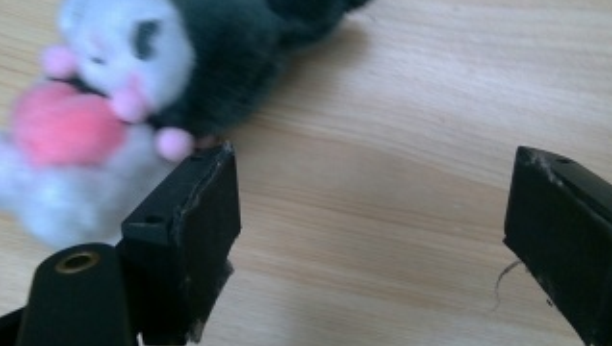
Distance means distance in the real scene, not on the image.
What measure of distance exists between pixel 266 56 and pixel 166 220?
0.072 metres

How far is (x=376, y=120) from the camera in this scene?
157 millimetres

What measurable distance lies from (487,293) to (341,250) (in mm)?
54

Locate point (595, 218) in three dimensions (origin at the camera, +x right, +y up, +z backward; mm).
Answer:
(50, -8, -69)

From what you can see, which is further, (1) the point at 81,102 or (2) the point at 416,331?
(2) the point at 416,331

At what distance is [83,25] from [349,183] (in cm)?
9.7

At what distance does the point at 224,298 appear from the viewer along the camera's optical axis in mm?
154

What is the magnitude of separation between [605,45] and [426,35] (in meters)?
0.070

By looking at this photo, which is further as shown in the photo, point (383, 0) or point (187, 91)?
point (383, 0)

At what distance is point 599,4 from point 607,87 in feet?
0.112

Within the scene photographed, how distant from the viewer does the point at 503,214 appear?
0.148m

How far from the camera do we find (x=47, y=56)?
0.125 m

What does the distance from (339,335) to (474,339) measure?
4.7 centimetres

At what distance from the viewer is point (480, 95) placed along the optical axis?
15.4 cm

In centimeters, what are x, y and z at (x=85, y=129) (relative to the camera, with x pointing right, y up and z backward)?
(-5.8, 1.2, -11.5)

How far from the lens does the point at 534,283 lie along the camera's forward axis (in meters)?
0.145

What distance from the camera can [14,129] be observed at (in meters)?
0.116

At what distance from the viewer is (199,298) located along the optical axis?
3.07 inches

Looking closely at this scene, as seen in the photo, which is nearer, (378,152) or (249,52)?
(249,52)

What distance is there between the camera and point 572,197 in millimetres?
75

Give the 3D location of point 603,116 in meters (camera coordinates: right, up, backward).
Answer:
(0.113, 0.022, -0.149)
